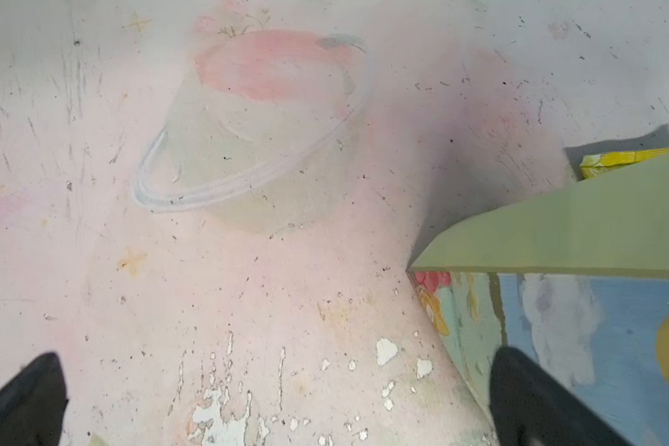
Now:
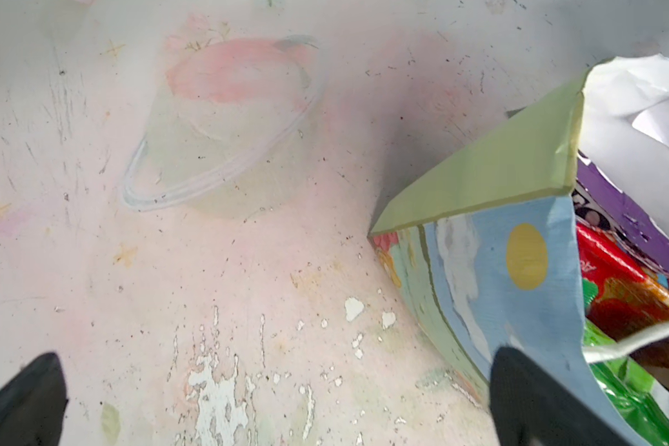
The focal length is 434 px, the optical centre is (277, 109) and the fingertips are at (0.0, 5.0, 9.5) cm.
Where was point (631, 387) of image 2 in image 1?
out of view
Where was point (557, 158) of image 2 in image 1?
out of view
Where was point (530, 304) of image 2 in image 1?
out of view
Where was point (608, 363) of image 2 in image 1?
out of view
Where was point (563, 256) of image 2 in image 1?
out of view
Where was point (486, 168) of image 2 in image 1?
[606, 223]
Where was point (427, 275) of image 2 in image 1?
[498, 334]
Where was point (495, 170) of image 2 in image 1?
[625, 229]
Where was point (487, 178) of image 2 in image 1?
[611, 237]
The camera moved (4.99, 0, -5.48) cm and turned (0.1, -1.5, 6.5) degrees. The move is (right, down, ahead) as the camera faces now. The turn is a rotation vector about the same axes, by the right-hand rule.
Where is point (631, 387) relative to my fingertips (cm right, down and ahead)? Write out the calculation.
Match in image 1: out of view, so can't triangulate
Depth ≈ 22.8 cm
Right of the camera ≈ 18.8 cm
Down from the camera ≈ 13.6 cm
Offset = (right, down, depth) - fingertips = (18.8, 13.6, 22.8) - (0.0, 5.0, 9.5) = (18.8, 8.6, 13.3) cm
If I closed now, would that point be between the fingertips? no
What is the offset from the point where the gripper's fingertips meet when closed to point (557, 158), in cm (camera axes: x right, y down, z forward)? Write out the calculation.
Match in image 1: out of view, so can't triangulate
Depth ≈ 20.8 cm
Right of the camera ≈ 13.5 cm
Down from the camera ≈ 2.2 cm
Offset = (right, down, depth) - fingertips = (13.5, 2.2, 20.8) - (0.0, 5.0, 9.5) = (13.5, -2.8, 11.3) cm
If I closed now, would that point be between the fingertips? no
